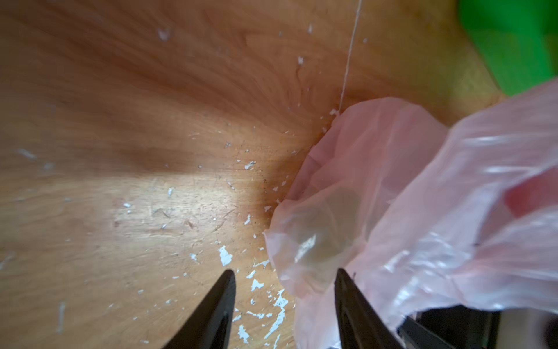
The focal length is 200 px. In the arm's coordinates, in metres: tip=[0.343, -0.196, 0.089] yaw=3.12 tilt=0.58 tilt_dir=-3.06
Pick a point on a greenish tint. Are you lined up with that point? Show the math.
Greenish tint: at (510, 28)
Spot straight below the gripper: (232, 209)
Error right in the picture ≈ 0.292 m
Error up in the picture ≈ 0.128 m
Picture right, in the arm's axes = (cos(yaw), sin(yaw)) = (cos(3.12), sin(3.12)) = (-1.000, 0.022)
Picture up, in the arm's axes = (-sin(yaw), cos(yaw)) = (-0.022, -1.000)
Move = error right · picture right + error up · picture up = 0.292 · (-1.000, 0.022) + 0.128 · (-0.022, -1.000) = (-0.295, -0.122) m
Goal = tip + move = (0.343, -0.196) + (-0.295, -0.122) = (0.048, -0.318) m
Distance to move = √((-0.295)² + (-0.122)²) = 0.319 m
Lined up (within 0.02 m)? 0.319 ≥ 0.02, so no
